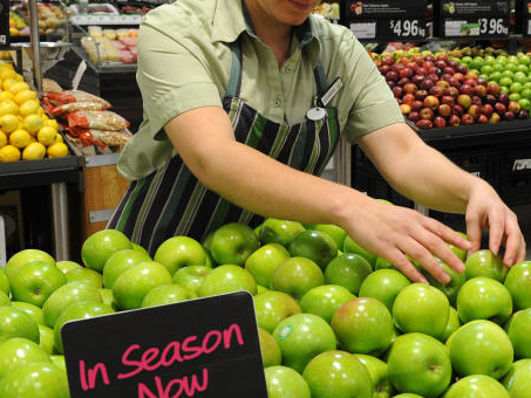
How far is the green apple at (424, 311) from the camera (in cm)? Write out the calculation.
Edges: (391, 311), (450, 311)
Physical size ≈ 9.5 cm
Size in the image = 450 - 391 = 59 px
Focal length ≈ 830 px
Depth = focal length · physical size / size in the image = 830 · 9.5 / 59 = 133.6 cm
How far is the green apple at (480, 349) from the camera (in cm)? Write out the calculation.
Edges: (447, 348), (513, 348)
Physical size ≈ 9.9 cm
Size in the image = 513 - 447 = 66 px
Depth = focal length · physical size / size in the image = 830 · 9.9 / 66 = 124.5 cm
